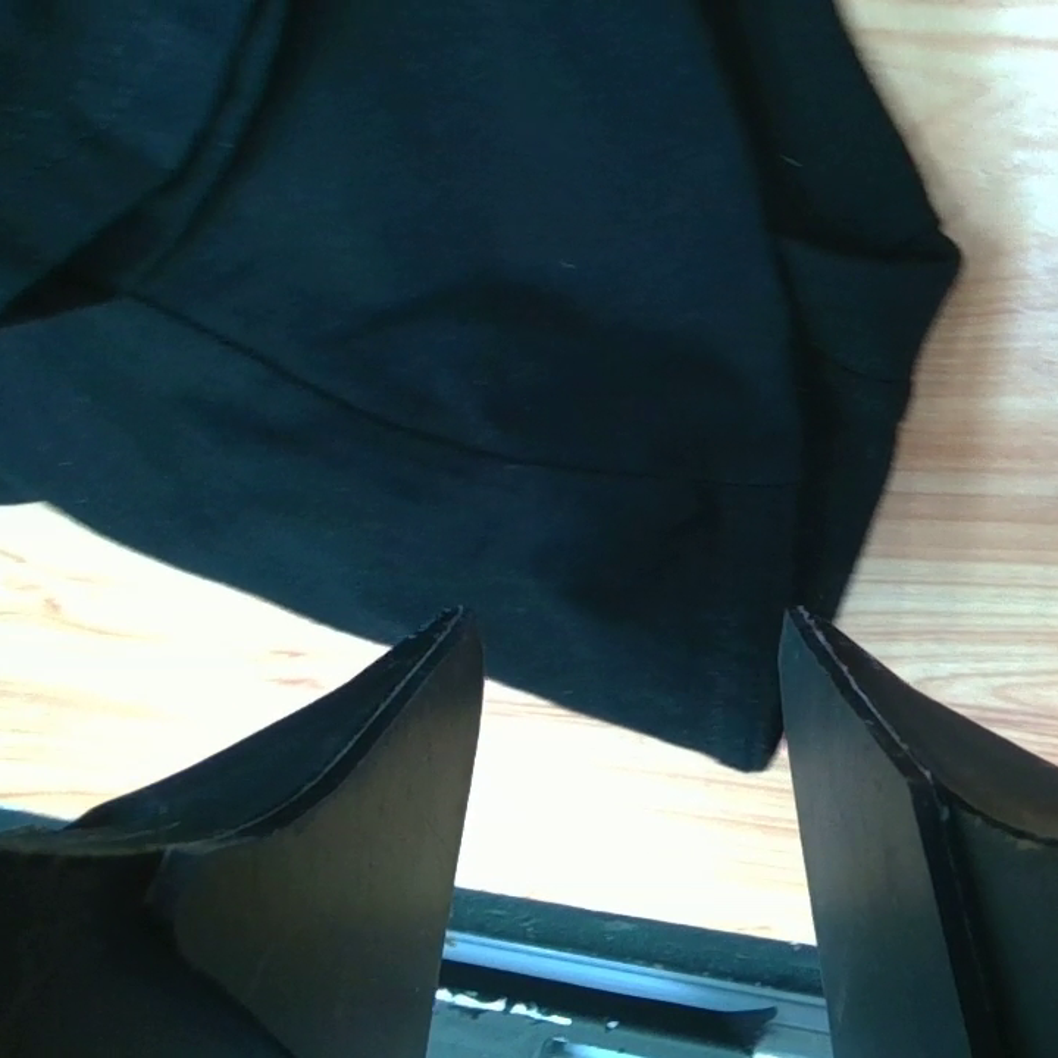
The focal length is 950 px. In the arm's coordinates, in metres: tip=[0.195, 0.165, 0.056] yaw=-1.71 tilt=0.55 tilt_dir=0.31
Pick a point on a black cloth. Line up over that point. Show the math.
Black cloth: at (418, 299)
Spot straight below the gripper: (679, 546)
Gap right in the image ~ -0.050 m
Gap up in the image ~ 0.046 m
Image right, in the arm's axes = (cos(yaw), sin(yaw)) = (cos(-1.71), sin(-1.71)) = (-0.139, -0.990)
Image up, in the arm's axes = (-sin(yaw), cos(yaw)) = (0.990, -0.139)
Move = gap right * image right + gap up * image up = -0.050 * (-0.139, -0.990) + 0.046 * (0.990, -0.139) = (0.052, 0.043) m
Goal = tip + move = (0.195, 0.165) + (0.052, 0.043) = (0.247, 0.208) m
Length of the move = sqrt(0.052**2 + 0.043**2) = 0.067 m
Already lined up (within 0.02 m)? 0.067 >= 0.02, so no
